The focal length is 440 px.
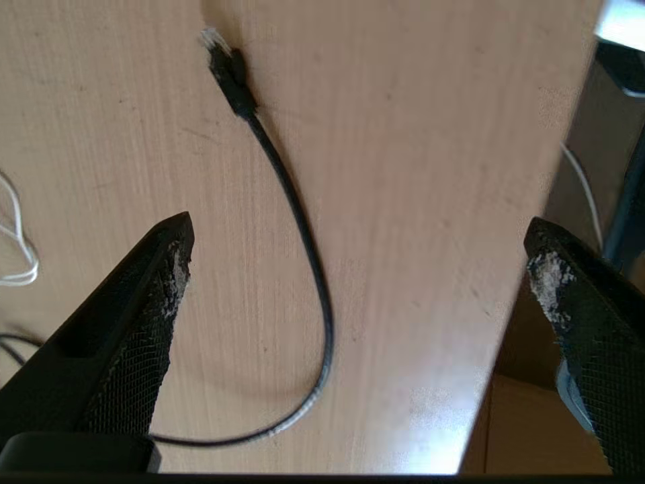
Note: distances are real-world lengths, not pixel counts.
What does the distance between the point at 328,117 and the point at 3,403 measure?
0.168 m

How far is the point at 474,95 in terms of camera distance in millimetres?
177

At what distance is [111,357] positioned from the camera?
0.237 ft

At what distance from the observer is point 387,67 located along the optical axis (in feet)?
0.603

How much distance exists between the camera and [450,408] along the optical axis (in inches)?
10.25

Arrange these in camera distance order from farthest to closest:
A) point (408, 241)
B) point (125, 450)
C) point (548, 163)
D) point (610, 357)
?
point (408, 241), point (548, 163), point (610, 357), point (125, 450)

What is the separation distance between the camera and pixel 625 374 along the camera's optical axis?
78 mm

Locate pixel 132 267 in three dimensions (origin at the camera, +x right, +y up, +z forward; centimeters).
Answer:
(-4.0, -0.6, 9.4)

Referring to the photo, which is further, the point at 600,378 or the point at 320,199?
the point at 320,199

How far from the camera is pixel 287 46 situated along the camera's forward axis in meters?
0.195

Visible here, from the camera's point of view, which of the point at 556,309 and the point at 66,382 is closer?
the point at 66,382

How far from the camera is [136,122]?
9.60 inches

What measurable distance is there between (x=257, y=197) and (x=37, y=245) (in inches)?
8.16

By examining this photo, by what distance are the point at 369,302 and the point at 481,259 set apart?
6.6cm

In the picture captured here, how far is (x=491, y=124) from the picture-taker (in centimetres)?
18.0

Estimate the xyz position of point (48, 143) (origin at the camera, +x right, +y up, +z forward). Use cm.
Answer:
(-17.2, 6.2, 27.7)

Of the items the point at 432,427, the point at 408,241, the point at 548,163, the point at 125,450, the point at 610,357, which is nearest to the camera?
the point at 125,450

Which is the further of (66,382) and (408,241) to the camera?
(408,241)

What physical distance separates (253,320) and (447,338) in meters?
0.123

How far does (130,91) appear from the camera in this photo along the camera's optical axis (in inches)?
9.28

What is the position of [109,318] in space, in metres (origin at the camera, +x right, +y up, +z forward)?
(-0.040, -0.015, 0.084)

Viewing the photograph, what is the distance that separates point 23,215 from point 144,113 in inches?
6.19

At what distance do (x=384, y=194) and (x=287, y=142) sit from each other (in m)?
0.053
